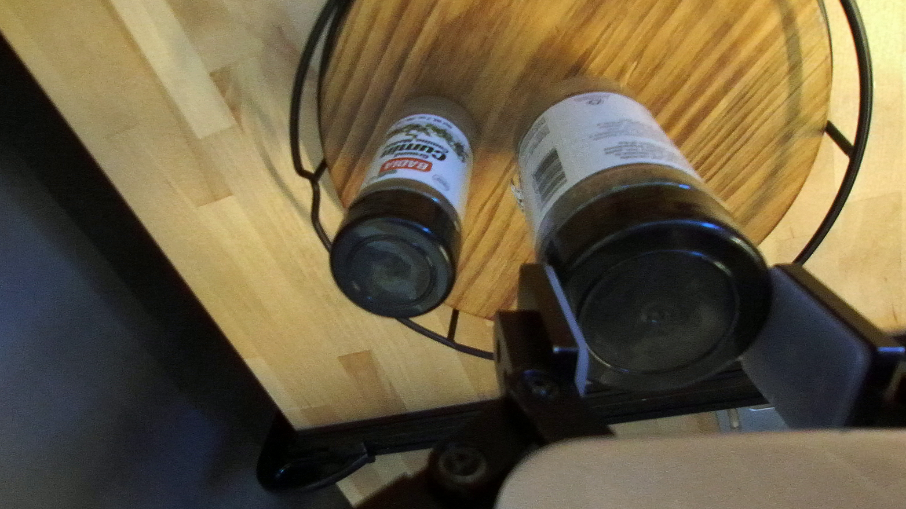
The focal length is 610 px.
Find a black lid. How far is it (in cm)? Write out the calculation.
Position in the image: (394, 249)
Edges: (388, 316), (399, 189)
Apparent size = √((399 - 388)² + (316 - 189)²) = 127 px
Actual size ≈ 4.5 cm
Distance = focal length · actual size / apparent size = 610 · 4.5 / 127 = 21.6 cm
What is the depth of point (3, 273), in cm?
45.8
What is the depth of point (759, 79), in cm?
25.4
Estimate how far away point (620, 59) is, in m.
0.259
